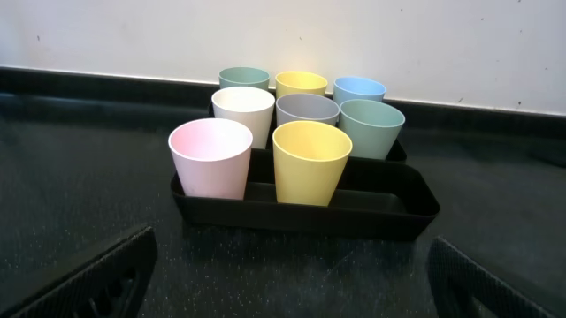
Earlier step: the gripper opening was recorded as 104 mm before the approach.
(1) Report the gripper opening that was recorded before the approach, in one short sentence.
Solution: The recorded gripper opening was 104 mm.
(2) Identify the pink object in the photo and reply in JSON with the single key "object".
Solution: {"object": "cup"}
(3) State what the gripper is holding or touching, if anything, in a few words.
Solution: Nothing, it is empty.
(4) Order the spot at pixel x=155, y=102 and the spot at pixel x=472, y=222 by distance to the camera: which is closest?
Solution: The closer one is the spot at pixel x=472, y=222.
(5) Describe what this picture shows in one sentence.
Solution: Several pastel-coloured cups stand in black trays on a dark speckled surface in front of a pale wall, with parts of a gripper visible at the lower edges.
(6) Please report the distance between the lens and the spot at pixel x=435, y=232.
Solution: Looks like 30.8cm.
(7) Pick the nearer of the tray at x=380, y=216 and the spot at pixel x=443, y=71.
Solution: Looks like the tray at x=380, y=216.
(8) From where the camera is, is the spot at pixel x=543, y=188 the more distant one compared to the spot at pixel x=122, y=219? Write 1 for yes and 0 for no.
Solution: 1
